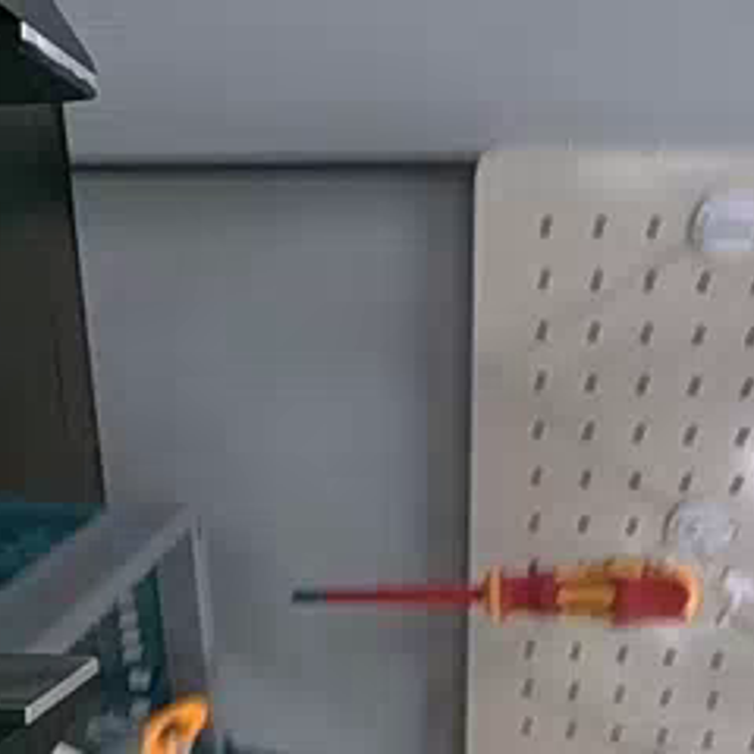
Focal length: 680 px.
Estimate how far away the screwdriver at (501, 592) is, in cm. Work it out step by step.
Actual size ≈ 19.8 cm
Opposite edges: (296, 592), (699, 592)
Apparent size = 699 − 296 = 403 px
Distance from the camera = focal length × actual size ÷ apparent size = 680 × 19.8 ÷ 403 = 33.4 cm
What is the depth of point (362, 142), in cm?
40.1
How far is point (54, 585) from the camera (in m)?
0.22
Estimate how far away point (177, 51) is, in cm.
39.8
